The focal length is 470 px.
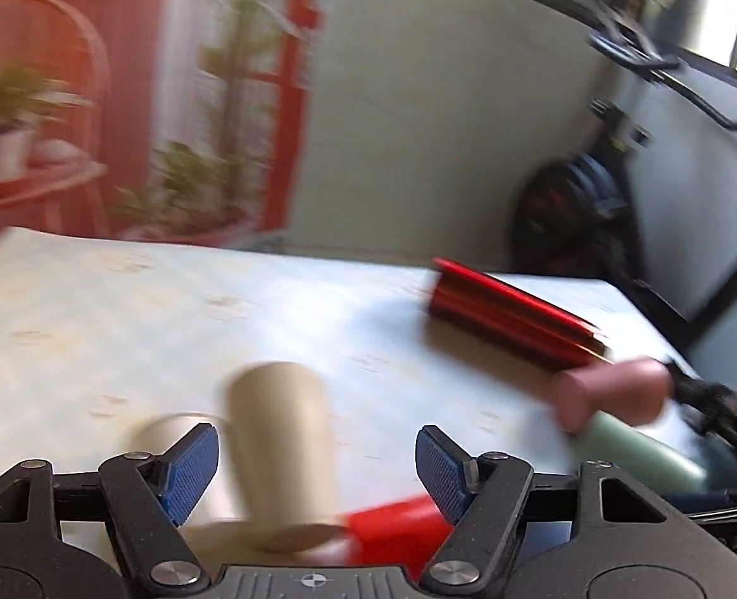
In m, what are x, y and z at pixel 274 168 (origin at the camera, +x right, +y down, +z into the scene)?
(-0.206, -0.294, 1.015)

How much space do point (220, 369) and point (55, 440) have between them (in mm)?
137

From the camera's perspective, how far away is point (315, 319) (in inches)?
16.78

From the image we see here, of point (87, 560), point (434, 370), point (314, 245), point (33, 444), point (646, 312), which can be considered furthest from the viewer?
point (314, 245)

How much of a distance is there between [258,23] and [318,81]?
15.92 inches

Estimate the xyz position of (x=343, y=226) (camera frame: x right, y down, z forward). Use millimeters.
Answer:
(-76, -224, 1451)

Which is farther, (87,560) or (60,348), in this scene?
(60,348)

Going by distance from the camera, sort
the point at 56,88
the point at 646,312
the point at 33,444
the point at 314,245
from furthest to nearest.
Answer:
the point at 314,245
the point at 646,312
the point at 56,88
the point at 33,444

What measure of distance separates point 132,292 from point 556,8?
148.9 centimetres

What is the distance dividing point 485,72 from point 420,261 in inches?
26.04

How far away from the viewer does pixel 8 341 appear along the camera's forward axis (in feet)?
0.993

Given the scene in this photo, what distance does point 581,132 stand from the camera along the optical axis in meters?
1.424

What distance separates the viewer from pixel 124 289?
0.396 meters

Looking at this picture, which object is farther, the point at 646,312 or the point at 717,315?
the point at 646,312

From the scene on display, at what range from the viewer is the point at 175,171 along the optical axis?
844mm

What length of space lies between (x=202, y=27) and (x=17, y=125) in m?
0.368

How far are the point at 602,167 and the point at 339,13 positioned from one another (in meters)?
0.787

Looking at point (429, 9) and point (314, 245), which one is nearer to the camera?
point (429, 9)

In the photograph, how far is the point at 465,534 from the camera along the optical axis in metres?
0.071

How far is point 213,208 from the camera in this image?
37.36 inches

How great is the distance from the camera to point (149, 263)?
0.442m

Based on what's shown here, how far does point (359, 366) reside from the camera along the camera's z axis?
1.272 feet

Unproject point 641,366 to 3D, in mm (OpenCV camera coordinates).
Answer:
(242, 55, 363)
